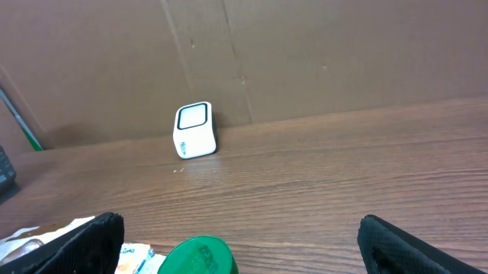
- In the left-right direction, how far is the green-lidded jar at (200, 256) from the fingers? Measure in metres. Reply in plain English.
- Estimate: 0.034 metres left.
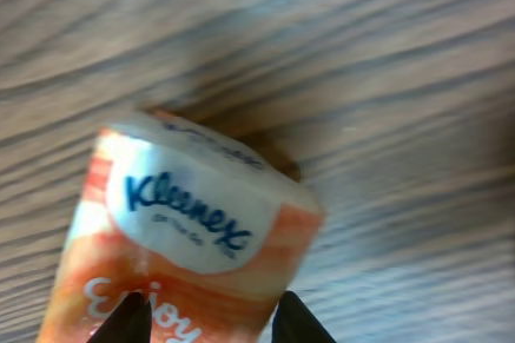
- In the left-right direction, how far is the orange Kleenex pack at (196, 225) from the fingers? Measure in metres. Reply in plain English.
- Estimate: 0.001 metres left.
